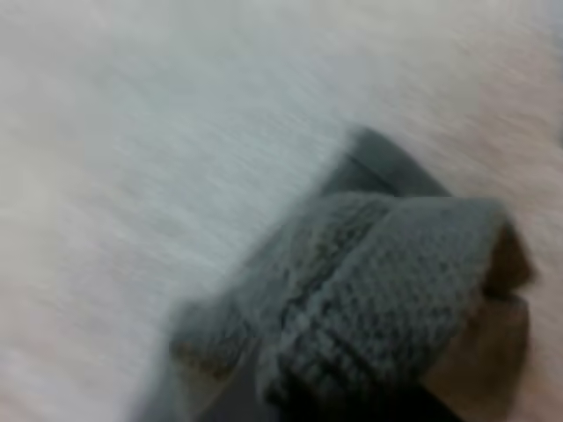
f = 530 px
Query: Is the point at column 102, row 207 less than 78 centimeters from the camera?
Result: yes
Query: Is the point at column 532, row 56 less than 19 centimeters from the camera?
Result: no
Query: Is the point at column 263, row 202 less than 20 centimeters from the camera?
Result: no
